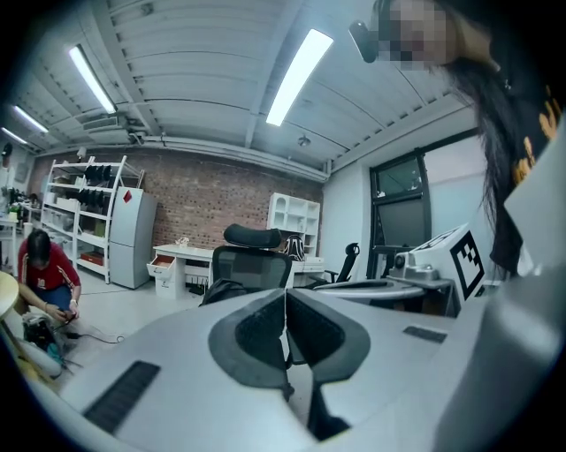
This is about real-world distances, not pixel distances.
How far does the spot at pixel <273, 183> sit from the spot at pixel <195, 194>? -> 4.9ft
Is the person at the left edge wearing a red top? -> Yes, a red top
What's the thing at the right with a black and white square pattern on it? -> It's a white box-like object with a fiducial-style marker on its side.
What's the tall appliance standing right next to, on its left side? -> White storage shelves
